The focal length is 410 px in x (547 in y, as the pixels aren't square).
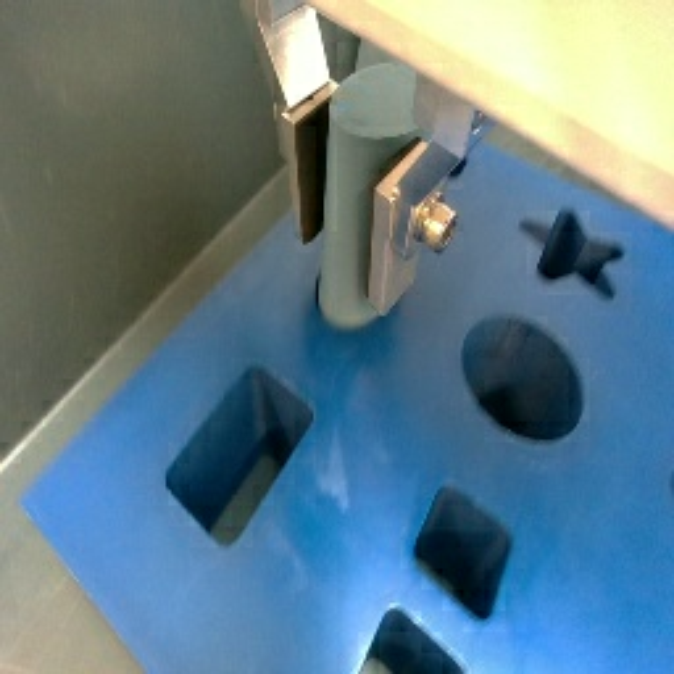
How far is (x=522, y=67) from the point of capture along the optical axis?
0.06 meters

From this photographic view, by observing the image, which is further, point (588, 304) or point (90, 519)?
point (588, 304)

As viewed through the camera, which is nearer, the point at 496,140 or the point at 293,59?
the point at 293,59

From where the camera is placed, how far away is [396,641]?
117 millimetres

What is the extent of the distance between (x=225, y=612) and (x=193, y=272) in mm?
170

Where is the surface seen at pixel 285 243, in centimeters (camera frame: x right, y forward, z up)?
(-2.0, 18.4, 3.1)

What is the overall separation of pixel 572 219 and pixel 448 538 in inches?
5.53

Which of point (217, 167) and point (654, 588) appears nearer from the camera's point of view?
point (654, 588)

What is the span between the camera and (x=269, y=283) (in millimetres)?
171

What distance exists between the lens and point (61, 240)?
19.1 centimetres

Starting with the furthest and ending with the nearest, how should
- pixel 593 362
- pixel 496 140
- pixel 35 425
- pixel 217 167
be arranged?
pixel 496 140 → pixel 217 167 → pixel 35 425 → pixel 593 362

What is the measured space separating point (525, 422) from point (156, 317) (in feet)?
0.64

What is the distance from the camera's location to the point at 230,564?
115 mm

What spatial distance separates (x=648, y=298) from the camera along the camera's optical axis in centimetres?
17.6

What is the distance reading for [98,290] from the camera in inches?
8.20

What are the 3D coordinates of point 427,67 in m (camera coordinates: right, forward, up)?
(0.017, 0.072, 0.036)

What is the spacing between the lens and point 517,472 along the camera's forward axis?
13.3 centimetres

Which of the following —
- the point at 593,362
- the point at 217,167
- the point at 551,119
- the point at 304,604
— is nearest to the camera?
the point at 551,119

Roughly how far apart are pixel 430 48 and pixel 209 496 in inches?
5.17

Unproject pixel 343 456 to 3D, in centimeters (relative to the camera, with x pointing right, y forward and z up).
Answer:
(0.5, 13.3, -2.9)

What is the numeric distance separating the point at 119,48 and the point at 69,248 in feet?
0.25

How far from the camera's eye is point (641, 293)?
17.7 centimetres

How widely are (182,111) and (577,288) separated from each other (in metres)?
0.21
